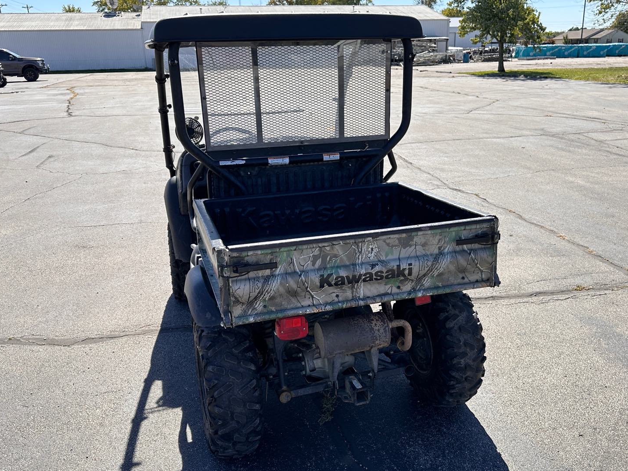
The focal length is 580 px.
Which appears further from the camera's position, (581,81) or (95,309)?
(581,81)

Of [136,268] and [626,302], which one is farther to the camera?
[136,268]

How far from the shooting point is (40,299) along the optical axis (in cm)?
500

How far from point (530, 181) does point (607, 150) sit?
125 inches

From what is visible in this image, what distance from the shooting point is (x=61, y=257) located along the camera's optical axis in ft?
19.7

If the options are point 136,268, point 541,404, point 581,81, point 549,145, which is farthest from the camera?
point 581,81

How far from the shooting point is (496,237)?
277 cm

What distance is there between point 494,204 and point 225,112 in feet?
15.8

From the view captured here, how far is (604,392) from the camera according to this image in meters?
3.49

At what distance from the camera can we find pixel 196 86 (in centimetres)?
370

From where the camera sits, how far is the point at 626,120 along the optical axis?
14.2m

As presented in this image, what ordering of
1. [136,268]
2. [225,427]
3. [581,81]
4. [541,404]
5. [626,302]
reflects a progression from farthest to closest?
[581,81], [136,268], [626,302], [541,404], [225,427]

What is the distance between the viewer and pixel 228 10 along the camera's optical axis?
4499 cm

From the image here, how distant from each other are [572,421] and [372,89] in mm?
2391

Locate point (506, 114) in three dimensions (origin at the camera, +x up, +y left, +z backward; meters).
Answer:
(3.43, -5.45, -16.12)

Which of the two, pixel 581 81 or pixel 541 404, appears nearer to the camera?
pixel 541 404

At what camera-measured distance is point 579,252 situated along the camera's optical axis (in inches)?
226

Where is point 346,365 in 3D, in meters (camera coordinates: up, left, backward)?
(-0.69, -0.17, -3.05)

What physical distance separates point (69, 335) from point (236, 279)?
2501mm

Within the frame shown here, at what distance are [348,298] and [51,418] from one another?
1991 millimetres

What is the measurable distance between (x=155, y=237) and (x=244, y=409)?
13.4 feet

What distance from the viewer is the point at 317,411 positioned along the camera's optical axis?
338 cm

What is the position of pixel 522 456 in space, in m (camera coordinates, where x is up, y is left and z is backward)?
(-1.15, -1.08, -2.95)
